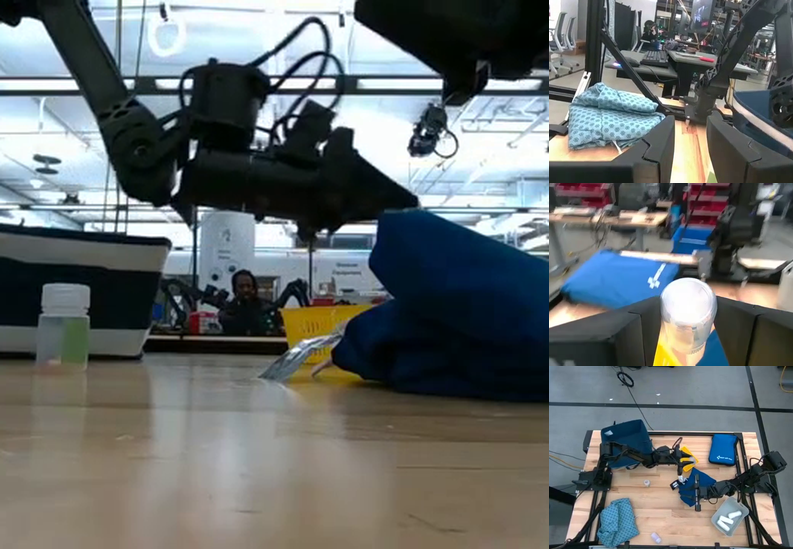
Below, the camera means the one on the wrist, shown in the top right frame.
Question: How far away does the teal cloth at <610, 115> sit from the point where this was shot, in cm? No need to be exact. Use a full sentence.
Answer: The camera is separated from the teal cloth at <610, 115> by 45 centimetres.

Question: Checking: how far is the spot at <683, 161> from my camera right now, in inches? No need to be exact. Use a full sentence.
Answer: The spot at <683, 161> appears at a camera distance of 16 inches.

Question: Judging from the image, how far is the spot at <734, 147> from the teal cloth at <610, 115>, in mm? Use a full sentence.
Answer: The straight-line distance between the spot at <734, 147> and the teal cloth at <610, 115> is 419 millimetres.

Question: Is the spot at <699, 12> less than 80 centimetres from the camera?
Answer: No

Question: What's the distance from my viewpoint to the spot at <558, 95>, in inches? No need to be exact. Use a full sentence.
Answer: The range from the camera to the spot at <558, 95> is 24 inches.

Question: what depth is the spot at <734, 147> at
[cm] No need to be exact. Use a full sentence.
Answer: The estimated depth of the spot at <734, 147> from the camera is 7 centimetres.

